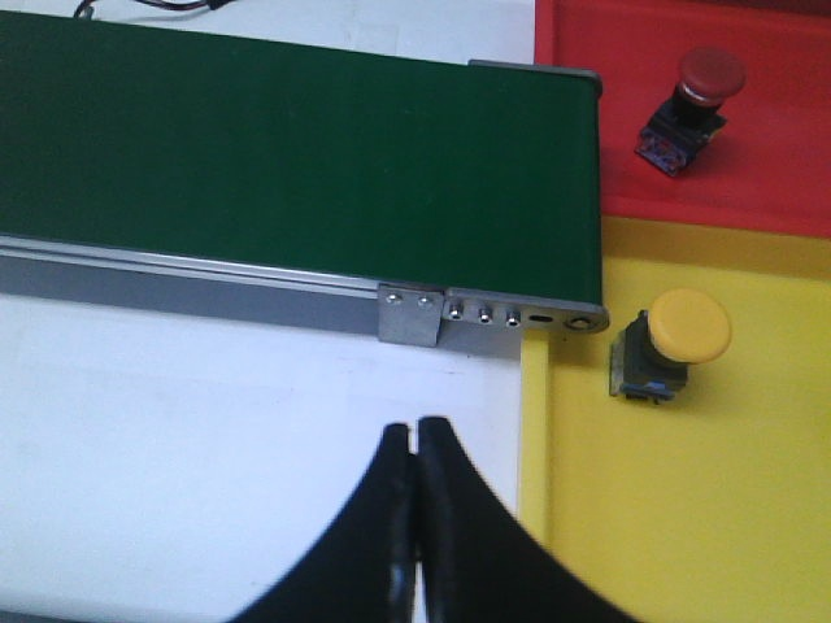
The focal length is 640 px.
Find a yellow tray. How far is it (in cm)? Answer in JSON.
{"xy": [688, 505], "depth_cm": 33.5}
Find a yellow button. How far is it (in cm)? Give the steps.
Position in the image: (691, 331)
Opposite edges: (648, 325), (730, 325)
Size in pixels = 730 - 648 = 82 px
True size ≈ 3.8 cm
Distance = focal length × true size / size in pixels = 640 × 3.8 / 82 = 29.7 cm
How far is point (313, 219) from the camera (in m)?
0.326
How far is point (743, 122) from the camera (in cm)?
45.6
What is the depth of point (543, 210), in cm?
33.4
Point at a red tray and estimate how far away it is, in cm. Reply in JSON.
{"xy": [762, 175], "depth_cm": 43.3}
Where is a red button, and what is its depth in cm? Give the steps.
Position in the image: (710, 70)
Opposite edges: (681, 73), (744, 73)
Size in pixels = 744 - 681 = 63 px
True size ≈ 3.6 cm
Distance = focal length × true size / size in pixels = 640 × 3.6 / 63 = 36.6 cm
